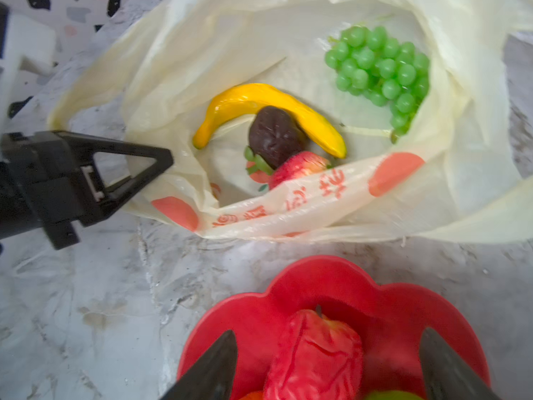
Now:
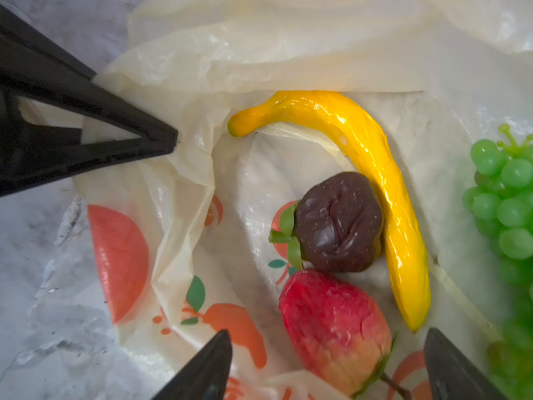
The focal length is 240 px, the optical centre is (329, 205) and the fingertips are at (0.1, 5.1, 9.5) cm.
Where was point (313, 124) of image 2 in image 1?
[236, 112]
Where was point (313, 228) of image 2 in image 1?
[260, 142]
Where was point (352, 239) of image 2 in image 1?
[278, 130]
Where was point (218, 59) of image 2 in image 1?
[167, 98]
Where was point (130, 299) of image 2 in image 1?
[194, 222]
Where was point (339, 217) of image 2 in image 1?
[266, 126]
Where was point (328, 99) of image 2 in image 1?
[234, 92]
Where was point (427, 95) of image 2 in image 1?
[290, 57]
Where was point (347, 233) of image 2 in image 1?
[274, 129]
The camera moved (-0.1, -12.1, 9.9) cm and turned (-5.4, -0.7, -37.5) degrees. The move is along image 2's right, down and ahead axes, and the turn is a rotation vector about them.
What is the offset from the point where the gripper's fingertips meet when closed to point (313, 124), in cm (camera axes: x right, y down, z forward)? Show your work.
In image 1: (236, 112)
Lens distortion: small
With the camera's turn undone = (236, 112) rotated by (5.4, 0.7, 37.5) degrees = (321, 48)
Disparity in y = 48 - 124 = -76 px
Pixels from centre = 48 - 205 = -157 px
Depth = (focal length · move down - pixels from centre · move ahead) / disparity = (240 · (-12.1) - (-157) · 9.9) / (-76) = (-2904 - (-1554.3)) / (-76) = -1349.7 / (-76) = 17.8 cm
Right of the camera ≈ -1.2 cm
Down from the camera ≈ -5.6 cm
From the fingertips = (right, down, depth) - fingertips = (-1.2, -5.6, 17.8) - (0.1, 5.1, 9.5) = (-1.3, -10.7, 8.3) cm
If I closed now, would that point be between the fingertips? no
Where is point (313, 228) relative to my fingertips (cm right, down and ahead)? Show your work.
In image 1: (260, 142)
Lens distortion: small
With the camera's turn undone = (260, 142) rotated by (5.4, 0.7, 37.5) degrees = (322, 89)
Disparity in y = 89 - 228 = -139 px
Pixels from centre = 89 - 205 = -116 px
Depth = (focal length · move down - pixels from centre · move ahead) / disparity = (240 · (-12.1) - (-116) · 9.9) / (-139) = (-2904 - (-1148.4)) / (-139) = -1755.6 / (-139) = 12.6 cm
Right of the camera = (x - centre x) · depth / focal length = (313 - 329) · 12.6 / 240 = -0.8 cm
Down from the camera = (y - centre y) · depth / focal length = (228 - 205) · 12.6 / 240 = 1.2 cm
From the fingertips = (right, down, depth) - fingertips = (-0.8, 1.2, 12.6) - (0.1, 5.1, 9.5) = (-0.9, -3.9, 3.1) cm
If I closed now, would that point be between the fingertips? no
